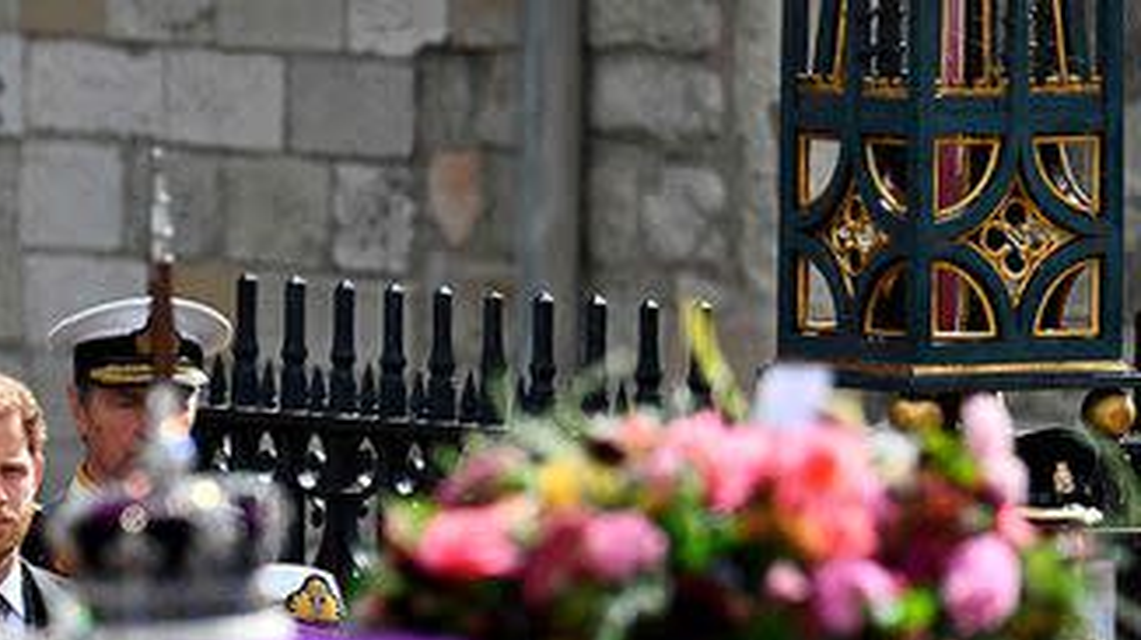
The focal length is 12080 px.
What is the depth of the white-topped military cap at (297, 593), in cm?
2129.7
